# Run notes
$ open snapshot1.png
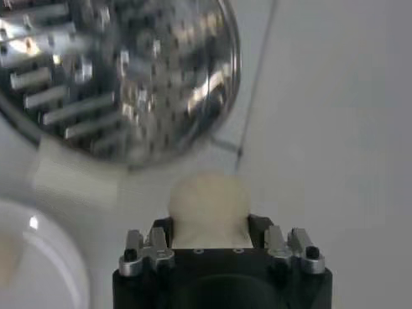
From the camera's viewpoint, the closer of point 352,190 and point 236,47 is point 236,47.
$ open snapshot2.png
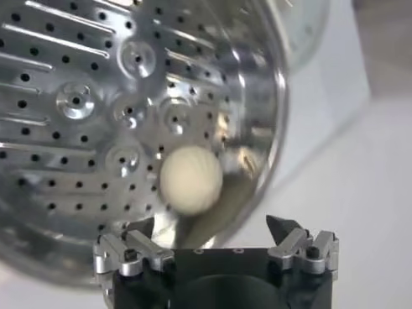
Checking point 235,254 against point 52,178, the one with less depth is point 235,254.
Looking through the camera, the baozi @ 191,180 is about 29.7 centimeters away.
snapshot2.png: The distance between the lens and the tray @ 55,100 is 25.0 centimeters.
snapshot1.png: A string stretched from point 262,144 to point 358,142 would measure 33.4 centimeters.
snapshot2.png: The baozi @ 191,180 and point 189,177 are 0.4 centimeters apart.
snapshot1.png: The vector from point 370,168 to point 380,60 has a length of 34.6 centimeters.
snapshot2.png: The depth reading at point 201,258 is 15.6 centimeters.
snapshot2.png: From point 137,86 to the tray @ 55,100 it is 7.8 centimeters.
